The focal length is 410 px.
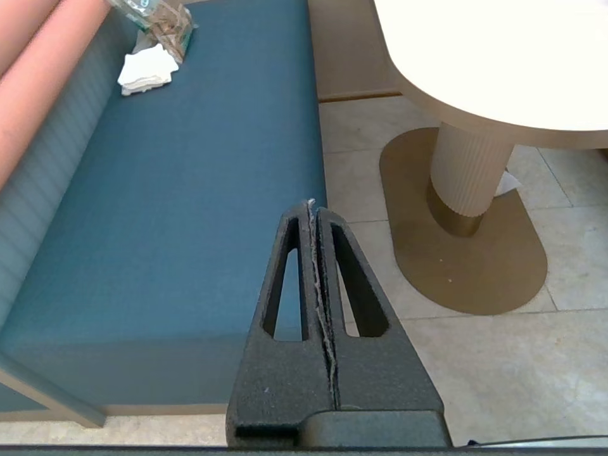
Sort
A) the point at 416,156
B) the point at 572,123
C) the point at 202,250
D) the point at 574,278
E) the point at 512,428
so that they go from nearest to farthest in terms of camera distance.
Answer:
1. the point at 572,123
2. the point at 202,250
3. the point at 512,428
4. the point at 574,278
5. the point at 416,156

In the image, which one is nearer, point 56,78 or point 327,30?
point 56,78

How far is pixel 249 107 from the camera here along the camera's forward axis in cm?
89.3

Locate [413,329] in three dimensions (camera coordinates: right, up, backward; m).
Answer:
(0.270, -0.253, -1.043)

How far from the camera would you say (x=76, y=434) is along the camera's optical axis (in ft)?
2.97

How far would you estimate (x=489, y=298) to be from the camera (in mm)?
1075

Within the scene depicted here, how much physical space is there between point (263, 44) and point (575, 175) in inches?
40.43

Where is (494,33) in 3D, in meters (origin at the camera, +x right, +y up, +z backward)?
(0.205, 0.211, -0.462)

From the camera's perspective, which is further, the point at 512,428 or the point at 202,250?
the point at 512,428

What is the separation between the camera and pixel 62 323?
1.927 ft

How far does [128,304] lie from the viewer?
0.60 meters

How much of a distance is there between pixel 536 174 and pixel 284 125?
3.000ft

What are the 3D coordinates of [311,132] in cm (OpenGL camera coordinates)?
(1.4, 19.1, -82.8)

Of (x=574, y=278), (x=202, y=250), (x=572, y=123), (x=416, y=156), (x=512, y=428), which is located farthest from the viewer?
(x=416, y=156)

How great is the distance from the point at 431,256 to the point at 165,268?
779 millimetres

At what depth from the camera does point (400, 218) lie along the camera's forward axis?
1258 mm

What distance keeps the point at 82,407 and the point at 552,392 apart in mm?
1010

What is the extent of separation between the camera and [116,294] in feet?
2.01

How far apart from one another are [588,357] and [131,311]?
997mm

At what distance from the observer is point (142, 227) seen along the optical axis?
0.70 meters

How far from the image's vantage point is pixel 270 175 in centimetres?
75.3

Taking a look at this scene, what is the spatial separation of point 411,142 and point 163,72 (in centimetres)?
85.7
